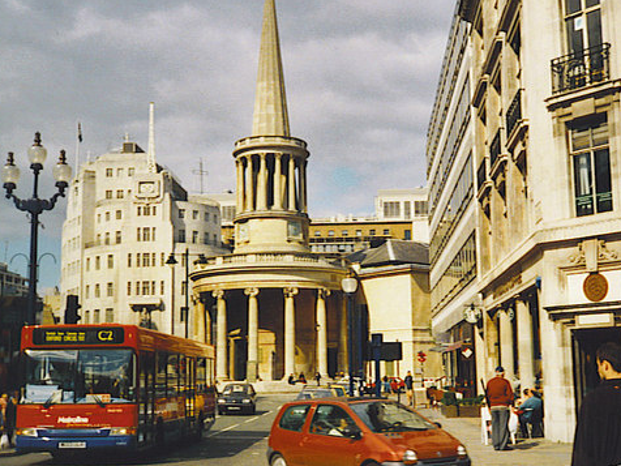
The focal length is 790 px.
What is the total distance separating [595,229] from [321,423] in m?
9.29

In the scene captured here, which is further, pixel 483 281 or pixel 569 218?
pixel 483 281

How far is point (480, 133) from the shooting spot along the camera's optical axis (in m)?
33.8

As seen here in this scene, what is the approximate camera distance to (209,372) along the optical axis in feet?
96.9

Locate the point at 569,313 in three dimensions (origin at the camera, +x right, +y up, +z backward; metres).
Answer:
(6.60, -2.06, -19.90)

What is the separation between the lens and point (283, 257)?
7352cm

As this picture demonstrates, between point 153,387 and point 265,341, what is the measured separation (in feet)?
190

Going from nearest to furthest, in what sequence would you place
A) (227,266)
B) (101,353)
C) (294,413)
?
(294,413)
(101,353)
(227,266)

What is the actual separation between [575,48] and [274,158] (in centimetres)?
5732

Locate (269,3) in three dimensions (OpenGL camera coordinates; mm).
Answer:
(-1911, 10737, -37464)

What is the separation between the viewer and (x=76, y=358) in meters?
18.4

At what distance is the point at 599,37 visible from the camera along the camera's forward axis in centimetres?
1981

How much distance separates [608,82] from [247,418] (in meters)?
25.3

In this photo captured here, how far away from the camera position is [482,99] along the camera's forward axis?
1275 inches

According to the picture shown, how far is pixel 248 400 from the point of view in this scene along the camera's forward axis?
4181 centimetres

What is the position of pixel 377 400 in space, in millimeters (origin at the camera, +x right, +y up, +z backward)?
(1177, -2926, -13790)

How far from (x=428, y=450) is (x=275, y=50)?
66308 millimetres

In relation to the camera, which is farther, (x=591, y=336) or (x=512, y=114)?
(x=512, y=114)

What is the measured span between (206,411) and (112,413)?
34.3 ft

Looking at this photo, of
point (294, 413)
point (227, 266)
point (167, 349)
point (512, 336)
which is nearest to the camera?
point (294, 413)

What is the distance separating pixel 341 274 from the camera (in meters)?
77.1

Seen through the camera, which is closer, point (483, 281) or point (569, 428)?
point (569, 428)

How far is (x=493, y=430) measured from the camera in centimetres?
1871
